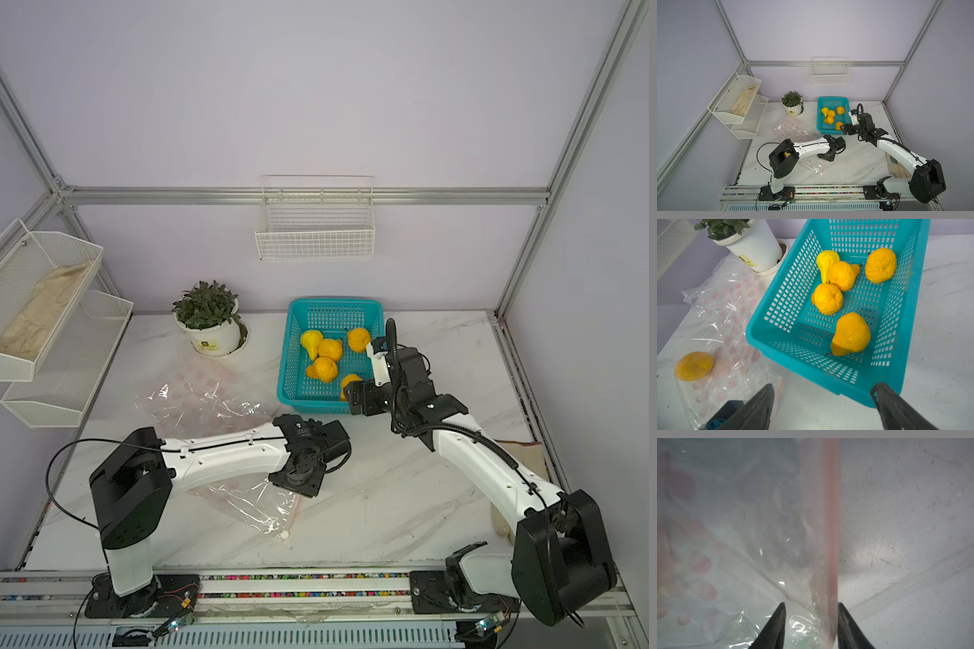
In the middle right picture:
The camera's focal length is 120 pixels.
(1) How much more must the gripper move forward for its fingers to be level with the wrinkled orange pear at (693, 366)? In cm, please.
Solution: Around 16.7 cm
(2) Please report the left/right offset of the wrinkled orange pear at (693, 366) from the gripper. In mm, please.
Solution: Left 349 mm
